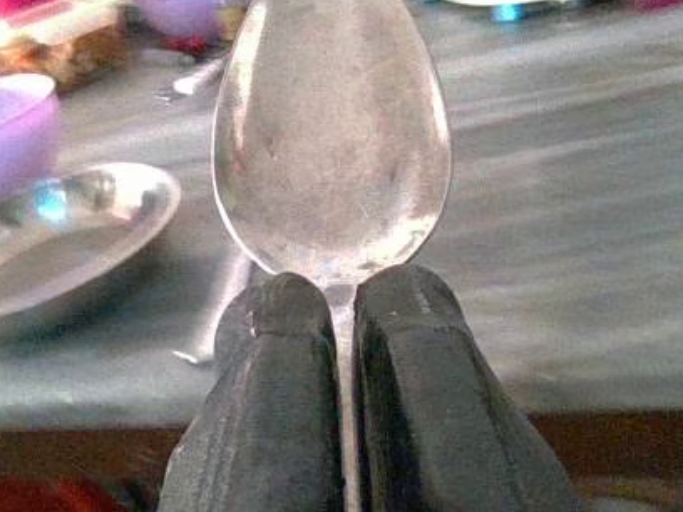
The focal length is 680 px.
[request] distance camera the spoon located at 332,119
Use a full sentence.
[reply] The distance between the lens and the spoon located at 332,119 is 0.130m.
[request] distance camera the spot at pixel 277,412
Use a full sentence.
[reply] The distance between the lens and the spot at pixel 277,412 is 0.063m.
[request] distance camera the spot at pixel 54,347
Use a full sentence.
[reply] The distance between the lens and the spot at pixel 54,347 is 0.266m.
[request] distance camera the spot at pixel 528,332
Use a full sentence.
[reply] The distance between the lens and the spot at pixel 528,332 is 0.227m.
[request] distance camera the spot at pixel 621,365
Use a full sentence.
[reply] The distance between the lens and the spot at pixel 621,365 is 0.209m.
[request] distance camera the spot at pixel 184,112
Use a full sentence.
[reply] The distance between the lens and the spot at pixel 184,112 is 0.498m.
